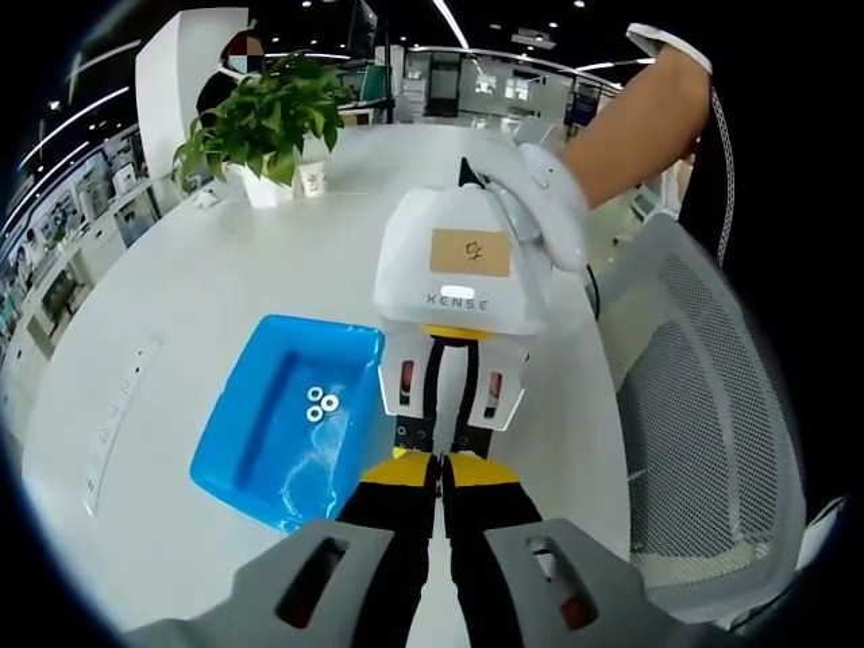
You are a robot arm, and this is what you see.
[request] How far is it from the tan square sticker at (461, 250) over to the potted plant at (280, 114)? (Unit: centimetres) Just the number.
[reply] 46
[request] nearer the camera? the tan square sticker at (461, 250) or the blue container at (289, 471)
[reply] tan square sticker
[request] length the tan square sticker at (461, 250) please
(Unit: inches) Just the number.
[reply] 1
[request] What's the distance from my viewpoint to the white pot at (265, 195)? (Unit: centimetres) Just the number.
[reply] 50
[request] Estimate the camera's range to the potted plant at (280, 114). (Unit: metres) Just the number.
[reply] 0.31
